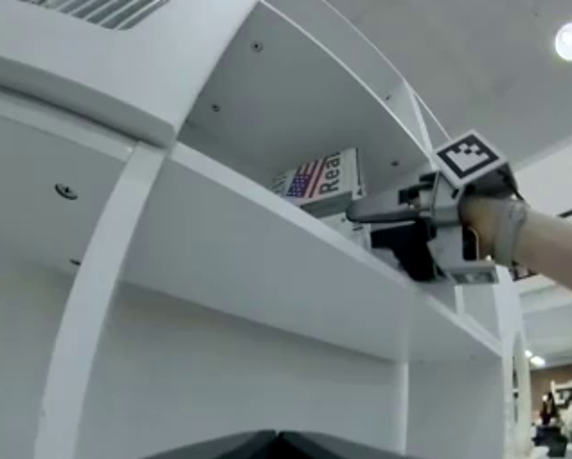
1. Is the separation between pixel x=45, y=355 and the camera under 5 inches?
no
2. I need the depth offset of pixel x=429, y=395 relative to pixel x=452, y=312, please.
8.7 inches, approximately.
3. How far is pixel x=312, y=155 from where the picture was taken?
Its depth is about 21.3 inches.
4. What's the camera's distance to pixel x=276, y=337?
17.1 inches.
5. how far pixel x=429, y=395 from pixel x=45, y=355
Just about 31.2 inches.
